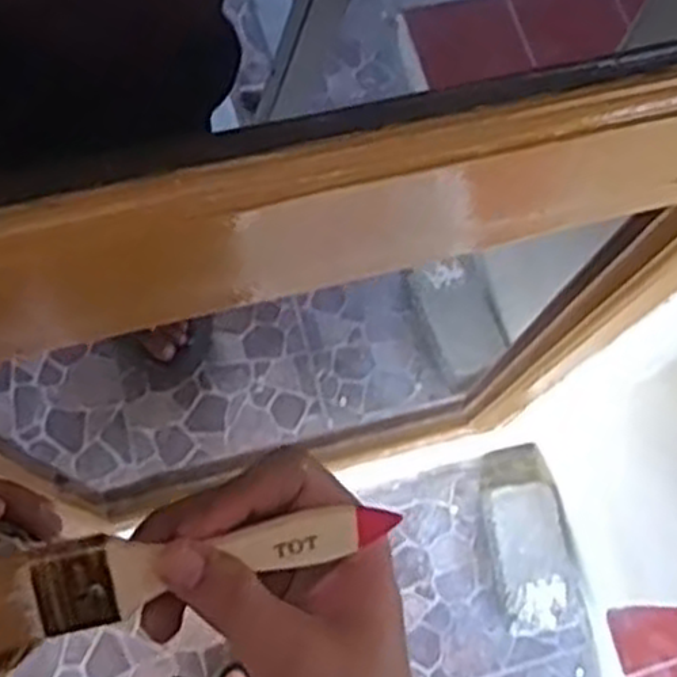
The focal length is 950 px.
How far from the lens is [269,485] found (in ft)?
1.12

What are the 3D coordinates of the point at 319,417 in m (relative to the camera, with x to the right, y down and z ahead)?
(-0.029, 0.125, 1.550)

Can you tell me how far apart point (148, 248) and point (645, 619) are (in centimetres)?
122.8

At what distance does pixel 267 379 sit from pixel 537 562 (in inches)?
20.10

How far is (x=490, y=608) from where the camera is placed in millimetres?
1482

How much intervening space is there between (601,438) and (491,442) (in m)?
0.18

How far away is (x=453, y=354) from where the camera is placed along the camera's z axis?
1.56 m

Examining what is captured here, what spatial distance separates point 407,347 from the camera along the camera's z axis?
159.3 cm

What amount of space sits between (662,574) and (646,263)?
835mm

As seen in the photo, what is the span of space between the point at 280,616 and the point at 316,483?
4.6 cm

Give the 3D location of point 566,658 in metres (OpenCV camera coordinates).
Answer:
(0.344, 0.478, 1.460)

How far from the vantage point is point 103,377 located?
1577 millimetres

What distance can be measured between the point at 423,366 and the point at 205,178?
1274 mm

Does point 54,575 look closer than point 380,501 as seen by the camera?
Yes

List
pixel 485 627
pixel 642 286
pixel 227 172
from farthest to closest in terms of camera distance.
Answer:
pixel 485 627
pixel 642 286
pixel 227 172

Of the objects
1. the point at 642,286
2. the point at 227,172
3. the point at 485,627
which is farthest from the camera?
the point at 485,627

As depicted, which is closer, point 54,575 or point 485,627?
point 54,575

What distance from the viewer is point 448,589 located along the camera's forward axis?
4.880 ft

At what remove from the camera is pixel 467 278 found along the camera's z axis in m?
1.61

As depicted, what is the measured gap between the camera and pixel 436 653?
146.0 centimetres

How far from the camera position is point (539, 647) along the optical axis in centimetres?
146.7

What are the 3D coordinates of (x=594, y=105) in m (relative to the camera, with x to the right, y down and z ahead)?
(0.093, -0.085, 0.335)

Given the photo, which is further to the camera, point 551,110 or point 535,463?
point 535,463
